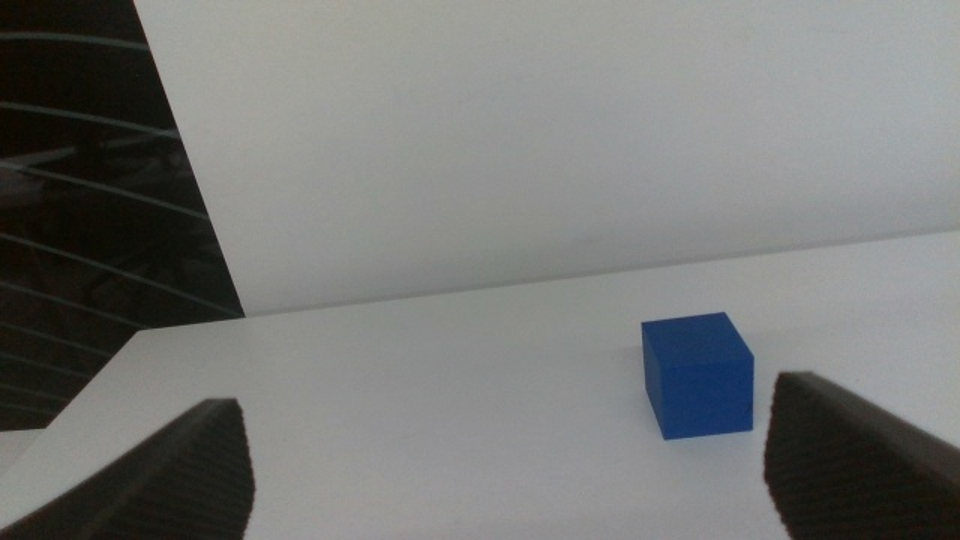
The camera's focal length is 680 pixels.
the blue cube lateral offset from jaws ... 11.5 cm right
fingers to the blue cube forward along the gripper's axis ... 22.5 cm
